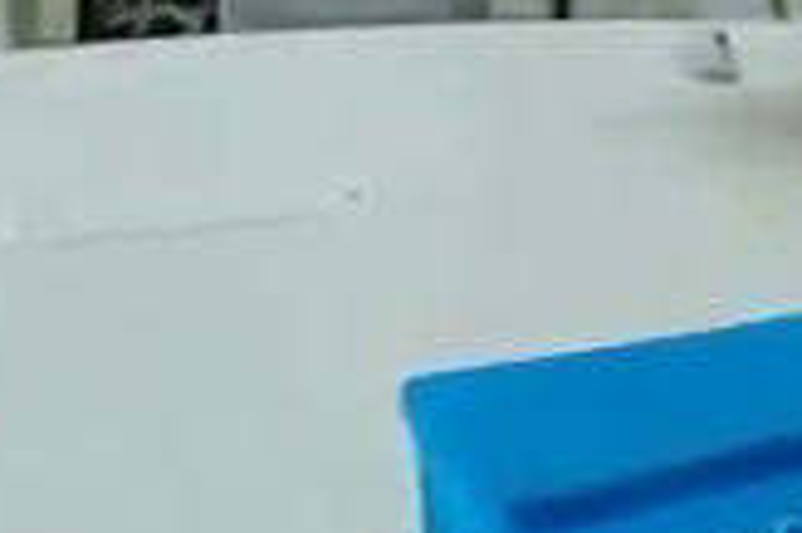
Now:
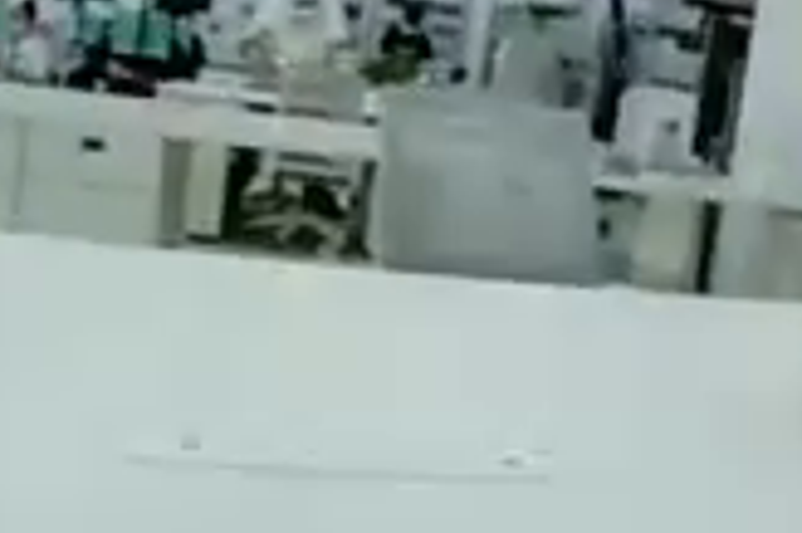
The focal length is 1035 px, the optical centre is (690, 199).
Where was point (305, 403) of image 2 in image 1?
[146, 171]
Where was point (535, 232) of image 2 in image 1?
out of view
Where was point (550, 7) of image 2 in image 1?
out of view
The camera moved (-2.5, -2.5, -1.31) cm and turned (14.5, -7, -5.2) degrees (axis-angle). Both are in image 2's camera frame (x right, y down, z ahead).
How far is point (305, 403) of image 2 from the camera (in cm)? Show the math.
Match in image 1: (146, 171)
Lens distortion: too large to triangulate
Depth by eye ~ 65.2 cm
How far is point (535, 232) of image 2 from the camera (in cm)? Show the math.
Match in image 1: out of view, so can't triangulate
Depth by eye ~ 186.7 cm
